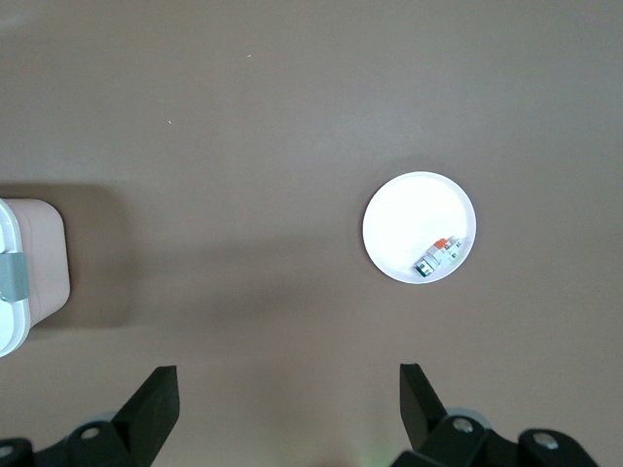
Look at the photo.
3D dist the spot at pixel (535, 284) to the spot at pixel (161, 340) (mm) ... 664
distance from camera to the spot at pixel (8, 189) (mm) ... 638
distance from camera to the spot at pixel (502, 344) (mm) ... 658
